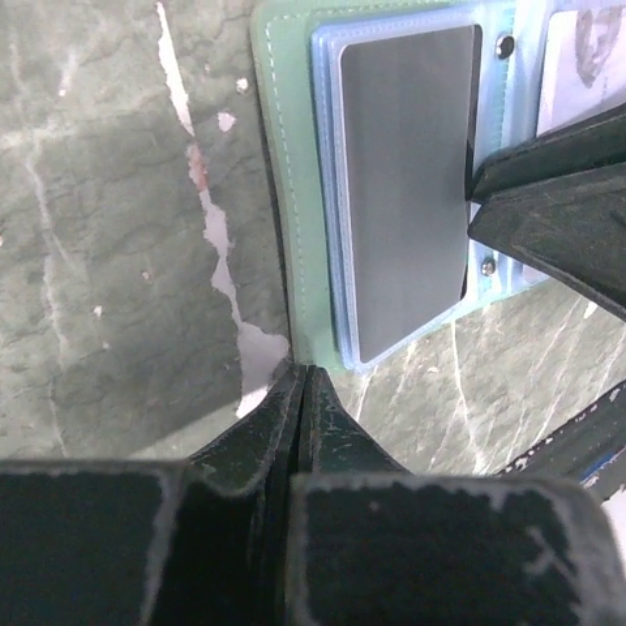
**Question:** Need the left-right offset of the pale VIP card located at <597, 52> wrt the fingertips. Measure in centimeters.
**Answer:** Roughly 9 cm right for the pale VIP card located at <597, 52>.

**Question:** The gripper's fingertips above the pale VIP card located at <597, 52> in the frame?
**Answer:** No.

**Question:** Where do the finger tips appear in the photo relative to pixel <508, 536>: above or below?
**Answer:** In the photo, the finger tips are above pixel <508, 536>.

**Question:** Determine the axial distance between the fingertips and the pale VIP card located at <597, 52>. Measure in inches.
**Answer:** It's 4 in.

